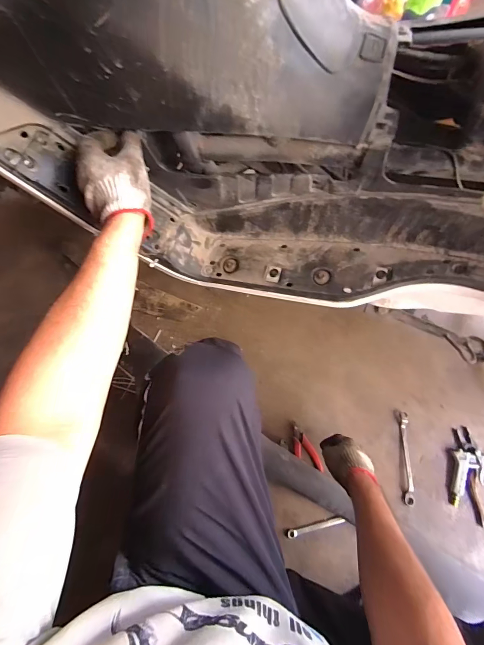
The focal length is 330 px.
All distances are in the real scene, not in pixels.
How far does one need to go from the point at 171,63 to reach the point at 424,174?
0.328 metres

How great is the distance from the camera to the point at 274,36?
35.9cm

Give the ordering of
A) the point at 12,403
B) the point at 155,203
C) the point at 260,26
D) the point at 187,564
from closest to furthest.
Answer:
the point at 12,403 < the point at 260,26 < the point at 187,564 < the point at 155,203

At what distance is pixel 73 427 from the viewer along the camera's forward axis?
0.283m

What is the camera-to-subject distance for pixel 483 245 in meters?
0.476

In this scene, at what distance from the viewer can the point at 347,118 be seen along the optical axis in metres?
0.412

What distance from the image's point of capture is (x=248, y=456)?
14.98 inches

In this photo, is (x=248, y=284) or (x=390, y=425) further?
(x=390, y=425)

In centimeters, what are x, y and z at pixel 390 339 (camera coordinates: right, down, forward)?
(37.5, 4.3, 83.5)

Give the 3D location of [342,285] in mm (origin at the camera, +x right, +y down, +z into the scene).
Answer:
(164, -59, 536)

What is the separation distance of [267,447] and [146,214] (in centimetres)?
54.8

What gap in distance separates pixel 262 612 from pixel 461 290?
0.517 m

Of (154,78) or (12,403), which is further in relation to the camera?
(154,78)

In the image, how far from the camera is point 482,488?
734 millimetres

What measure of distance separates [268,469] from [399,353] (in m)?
0.425

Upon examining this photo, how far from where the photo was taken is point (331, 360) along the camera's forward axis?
83.7 cm

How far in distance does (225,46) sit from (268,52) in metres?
0.049

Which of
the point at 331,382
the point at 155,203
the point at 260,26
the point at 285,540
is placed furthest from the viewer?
the point at 331,382

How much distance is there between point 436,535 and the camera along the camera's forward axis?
2.278 feet

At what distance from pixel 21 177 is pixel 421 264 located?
1.929 ft

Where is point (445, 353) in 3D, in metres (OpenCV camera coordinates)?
(0.506, 0.076, 0.821)

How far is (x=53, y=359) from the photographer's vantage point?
0.978 feet

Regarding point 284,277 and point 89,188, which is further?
point 284,277
